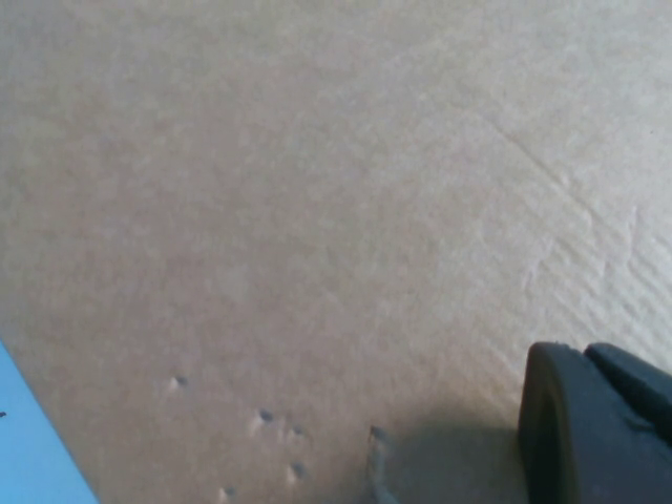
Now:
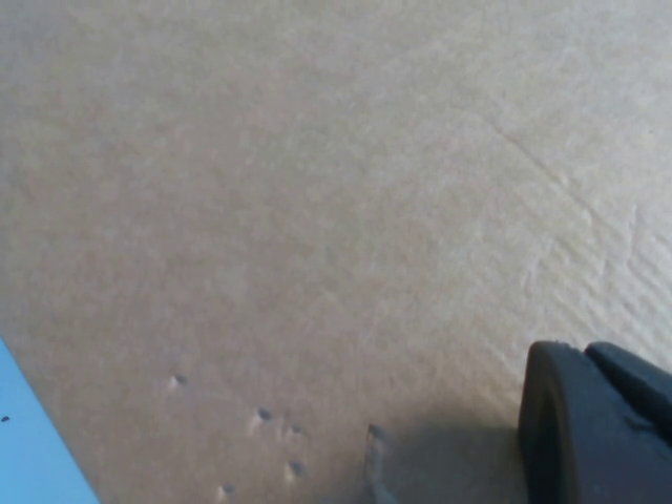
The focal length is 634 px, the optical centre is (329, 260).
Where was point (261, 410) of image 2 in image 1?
[263, 411]
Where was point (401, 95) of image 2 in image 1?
[402, 93]
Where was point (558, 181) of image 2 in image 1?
[558, 181]
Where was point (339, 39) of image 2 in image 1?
[339, 36]
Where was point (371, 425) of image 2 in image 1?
[372, 427]
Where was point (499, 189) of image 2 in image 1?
[500, 189]
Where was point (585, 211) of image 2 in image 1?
[585, 212]
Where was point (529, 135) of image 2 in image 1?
[530, 135]
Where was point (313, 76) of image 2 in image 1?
[313, 73]
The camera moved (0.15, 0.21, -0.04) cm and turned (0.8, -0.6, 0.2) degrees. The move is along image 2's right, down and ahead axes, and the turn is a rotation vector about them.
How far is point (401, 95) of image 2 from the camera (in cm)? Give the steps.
Same point in image 1: (402, 93)
Lens distortion: small
Corrected for the turn = (402, 93) rotated by (-0.8, 0.6, -0.2) degrees = (408, 102)
Disparity in x = 408 − 401 = 7 px, too small to triangulate
Estimated depth ≈ 16.3 cm
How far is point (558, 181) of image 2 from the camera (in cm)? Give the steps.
Same point in image 1: (558, 181)
Lens distortion: small
Corrected for the turn = (558, 181) rotated by (-0.8, 0.6, -0.2) degrees = (565, 189)
Disparity in y = 189 − 181 = 8 px, too small to triangulate
Estimated depth ≈ 15.3 cm
